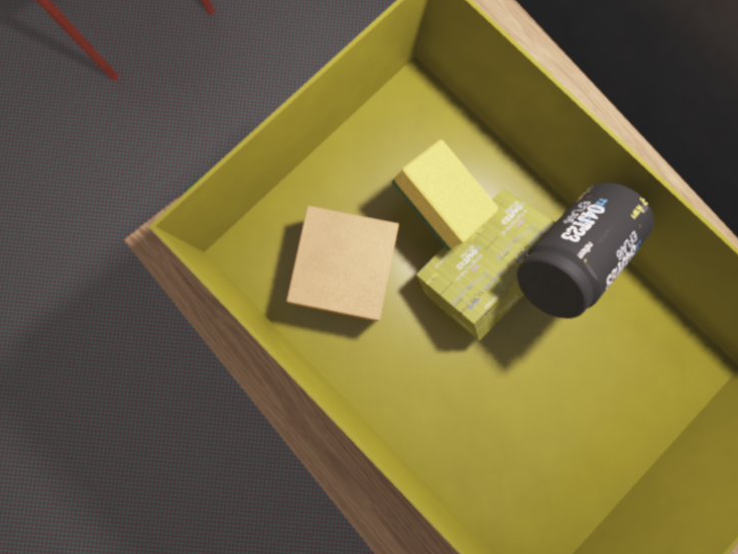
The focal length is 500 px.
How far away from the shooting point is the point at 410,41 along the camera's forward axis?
0.634 m

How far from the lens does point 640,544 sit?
55.9 centimetres

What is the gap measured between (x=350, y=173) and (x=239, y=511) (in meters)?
1.206

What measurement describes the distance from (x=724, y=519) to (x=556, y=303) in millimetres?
265

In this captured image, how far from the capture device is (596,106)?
696mm

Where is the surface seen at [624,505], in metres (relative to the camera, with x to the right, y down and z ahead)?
(0.312, 0.278, 0.628)

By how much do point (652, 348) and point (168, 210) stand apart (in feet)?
1.999

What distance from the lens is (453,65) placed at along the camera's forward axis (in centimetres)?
63.6

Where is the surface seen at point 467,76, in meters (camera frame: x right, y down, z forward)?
(0.123, -0.252, 0.631)

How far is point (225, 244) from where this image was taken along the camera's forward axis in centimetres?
65.6

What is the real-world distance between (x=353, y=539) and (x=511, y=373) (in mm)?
1074

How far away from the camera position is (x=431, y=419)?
64.2cm

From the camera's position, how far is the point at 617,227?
0.494m

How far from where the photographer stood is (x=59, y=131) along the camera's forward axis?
5.178 feet

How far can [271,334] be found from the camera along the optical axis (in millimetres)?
561

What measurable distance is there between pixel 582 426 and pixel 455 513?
19.4 centimetres

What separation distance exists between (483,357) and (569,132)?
289 mm

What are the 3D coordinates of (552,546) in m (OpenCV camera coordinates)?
(0.226, 0.331, 0.631)
